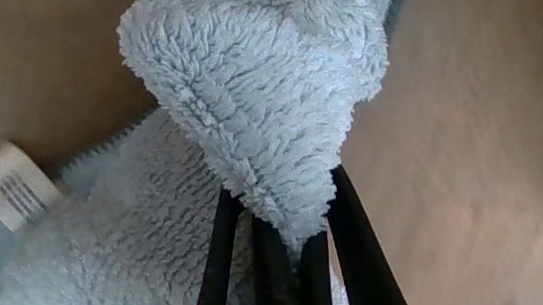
Question: Depth reading at the surface at column 496, row 49?
Answer: 28.6 cm

Question: Is the surface at column 459, row 87 in excess of 20 cm from the lens?
Answer: yes

Question: Estimate the distance from the camera to the surface at column 514, row 23.
Answer: 28.6 cm

Question: For the log: distance between the surface at column 539, row 93 and the surface at column 390, row 172?
Answer: 9.8 cm

Question: Report the point-to-point distance between the surface at column 538, row 206 and the surface at column 459, row 87.
Answer: 11.3 cm

Question: Tell me: the surface at column 390, row 172 or the surface at column 55, row 137, which is nearer the camera?
Answer: the surface at column 55, row 137

